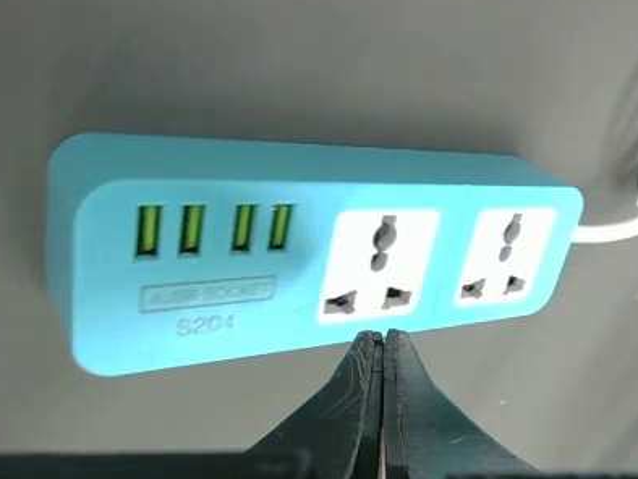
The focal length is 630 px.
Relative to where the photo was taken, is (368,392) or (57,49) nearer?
(368,392)

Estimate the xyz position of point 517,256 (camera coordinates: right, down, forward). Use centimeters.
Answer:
(6.6, 0.6, 20.5)

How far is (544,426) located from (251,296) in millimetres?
233

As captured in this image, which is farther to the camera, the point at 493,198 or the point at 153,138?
the point at 493,198

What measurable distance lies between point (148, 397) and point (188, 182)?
8.7 cm

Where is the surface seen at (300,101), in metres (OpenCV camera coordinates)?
(-0.005, -0.039, 0.180)

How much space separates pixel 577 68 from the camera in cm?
22.5

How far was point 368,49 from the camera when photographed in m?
0.183

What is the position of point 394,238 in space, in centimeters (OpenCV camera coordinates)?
(2.1, 0.0, 17.8)

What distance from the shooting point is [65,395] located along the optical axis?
186 mm

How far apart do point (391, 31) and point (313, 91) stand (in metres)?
0.029

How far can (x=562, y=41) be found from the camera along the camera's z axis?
0.216 m

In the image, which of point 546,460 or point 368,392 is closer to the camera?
point 368,392

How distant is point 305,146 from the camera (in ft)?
0.606

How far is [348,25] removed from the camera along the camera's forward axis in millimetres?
178

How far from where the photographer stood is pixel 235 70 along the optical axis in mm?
169

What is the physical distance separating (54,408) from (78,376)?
12 mm

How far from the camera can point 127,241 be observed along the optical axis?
0.141 metres

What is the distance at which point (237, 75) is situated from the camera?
0.169 m

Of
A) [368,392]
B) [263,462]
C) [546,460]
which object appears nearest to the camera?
[263,462]

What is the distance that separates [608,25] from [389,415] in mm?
192

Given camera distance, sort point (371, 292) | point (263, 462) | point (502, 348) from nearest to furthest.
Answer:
point (263, 462) → point (371, 292) → point (502, 348)

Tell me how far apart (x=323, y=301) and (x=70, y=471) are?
140 millimetres
